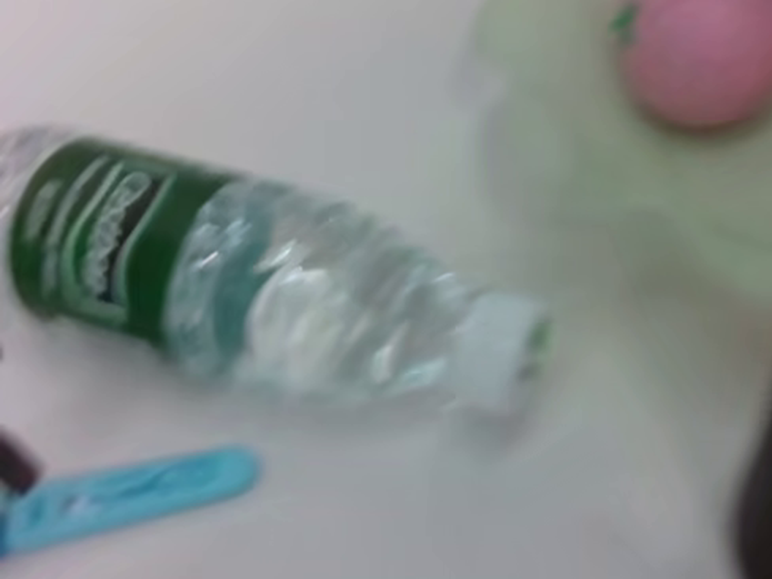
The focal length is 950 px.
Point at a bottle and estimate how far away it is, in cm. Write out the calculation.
Position in the image: (269, 285)
Edge pixels: (238, 382), (287, 187)
Span in pixels = √((287 - 238)² + (382 - 187)²) = 201 px
Actual span ≈ 5.6 cm
Depth = focal length × actual span / span in pixels = 950 × 5.6 / 201 = 26.5 cm
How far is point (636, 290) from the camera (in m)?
0.315
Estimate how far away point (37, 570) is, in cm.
26.9
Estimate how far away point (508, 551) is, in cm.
26.6
